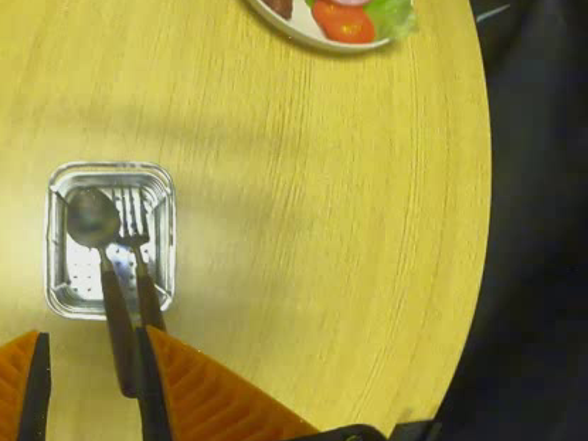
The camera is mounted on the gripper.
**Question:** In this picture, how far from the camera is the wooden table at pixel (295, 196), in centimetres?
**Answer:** 37.8

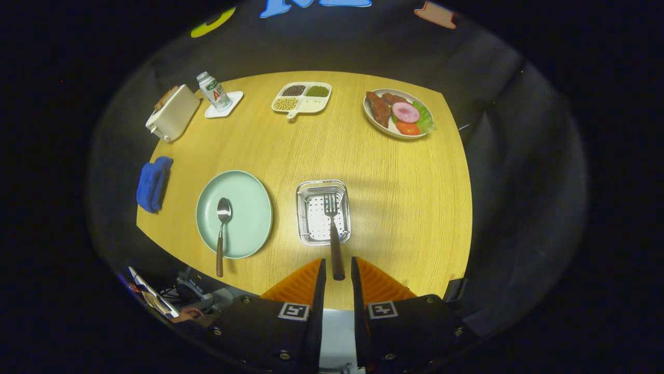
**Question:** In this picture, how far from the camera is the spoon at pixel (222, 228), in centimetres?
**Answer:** 29.6

